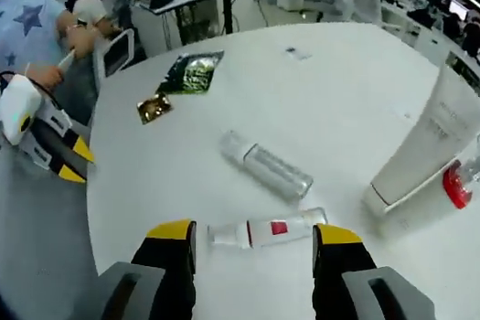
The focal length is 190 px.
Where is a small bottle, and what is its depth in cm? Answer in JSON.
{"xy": [283, 178], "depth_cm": 20.5}
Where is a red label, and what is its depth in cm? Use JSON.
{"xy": [278, 226], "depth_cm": 17.1}
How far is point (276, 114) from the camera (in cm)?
30.5
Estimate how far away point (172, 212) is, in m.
0.206
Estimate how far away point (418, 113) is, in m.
0.317
